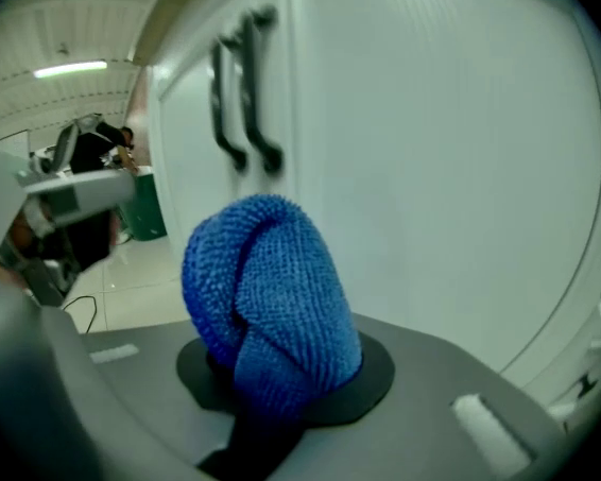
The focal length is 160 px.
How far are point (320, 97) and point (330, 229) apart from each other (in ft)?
0.27

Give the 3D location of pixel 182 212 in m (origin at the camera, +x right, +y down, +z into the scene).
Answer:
(-0.214, -0.047, 0.244)

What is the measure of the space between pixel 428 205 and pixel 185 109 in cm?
27.2

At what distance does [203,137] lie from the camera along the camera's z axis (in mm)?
141

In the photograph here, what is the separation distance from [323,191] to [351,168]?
0.074ft

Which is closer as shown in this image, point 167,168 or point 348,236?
point 348,236

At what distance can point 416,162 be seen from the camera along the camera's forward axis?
0.07 meters

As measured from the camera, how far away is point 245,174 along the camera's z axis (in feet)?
0.41

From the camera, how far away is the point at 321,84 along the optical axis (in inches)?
2.65

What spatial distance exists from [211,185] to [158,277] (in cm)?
86.4

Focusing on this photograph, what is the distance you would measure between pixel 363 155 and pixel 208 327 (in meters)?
0.10

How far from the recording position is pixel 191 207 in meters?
0.21

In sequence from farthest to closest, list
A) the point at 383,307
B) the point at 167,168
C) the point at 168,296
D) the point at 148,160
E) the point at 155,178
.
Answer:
1. the point at 148,160
2. the point at 168,296
3. the point at 155,178
4. the point at 167,168
5. the point at 383,307

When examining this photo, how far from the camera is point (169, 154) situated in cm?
19.9

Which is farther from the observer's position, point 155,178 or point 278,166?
point 155,178

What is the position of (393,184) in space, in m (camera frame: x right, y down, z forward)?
(0.049, -0.029, 0.075)

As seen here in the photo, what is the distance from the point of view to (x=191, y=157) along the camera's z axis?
168mm

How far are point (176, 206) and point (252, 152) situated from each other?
0.781 feet

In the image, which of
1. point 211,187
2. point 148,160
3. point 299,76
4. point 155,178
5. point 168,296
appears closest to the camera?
point 299,76

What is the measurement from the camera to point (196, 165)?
16.6 centimetres

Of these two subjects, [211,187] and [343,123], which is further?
[211,187]

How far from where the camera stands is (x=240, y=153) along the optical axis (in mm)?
110

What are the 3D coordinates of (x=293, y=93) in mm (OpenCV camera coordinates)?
(-3, -89, 75)
